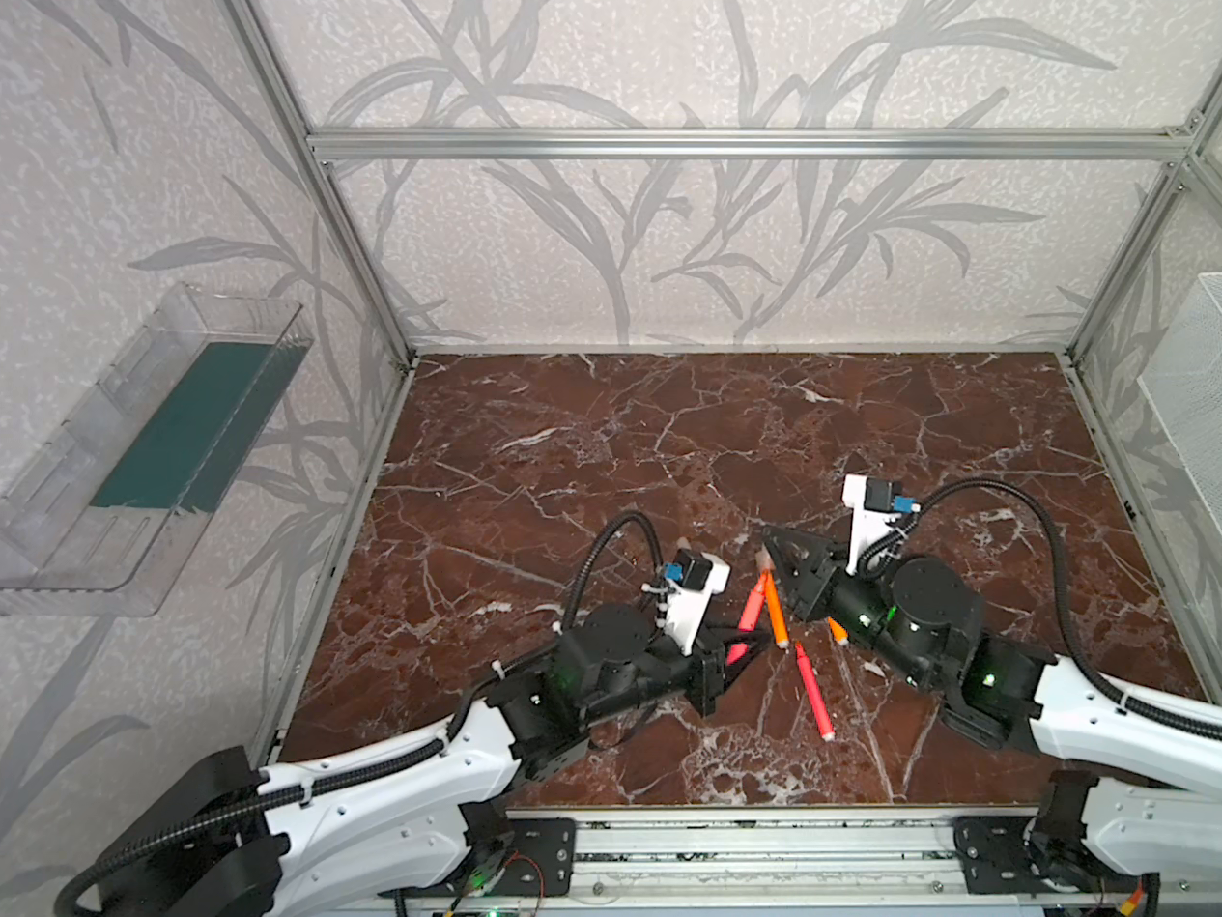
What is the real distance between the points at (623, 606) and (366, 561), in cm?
54.2
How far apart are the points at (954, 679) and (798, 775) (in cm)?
32.0
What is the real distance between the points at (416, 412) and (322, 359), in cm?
16.6
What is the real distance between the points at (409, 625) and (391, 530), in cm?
15.8
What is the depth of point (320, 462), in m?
1.039
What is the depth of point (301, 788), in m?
0.460
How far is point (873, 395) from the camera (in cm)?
117.9
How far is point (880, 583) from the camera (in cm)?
64.9
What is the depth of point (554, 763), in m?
0.606
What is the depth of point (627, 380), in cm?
120.8
